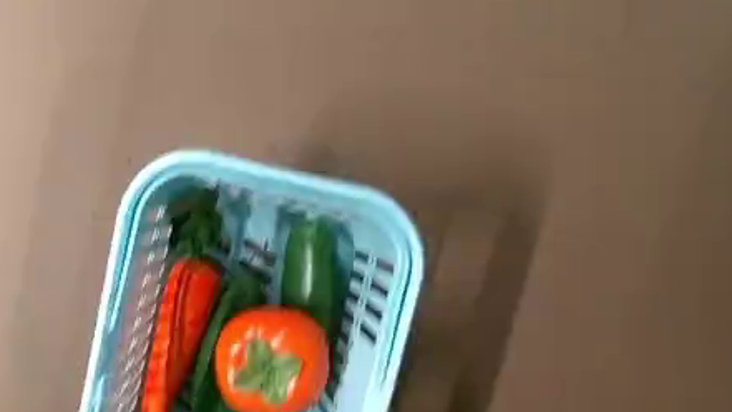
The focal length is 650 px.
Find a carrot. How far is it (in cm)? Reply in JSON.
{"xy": [176, 326], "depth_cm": 52.7}
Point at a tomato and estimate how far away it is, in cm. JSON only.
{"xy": [273, 361], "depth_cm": 48.5}
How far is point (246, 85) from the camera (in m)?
0.538
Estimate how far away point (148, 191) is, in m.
0.404
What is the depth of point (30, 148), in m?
0.535
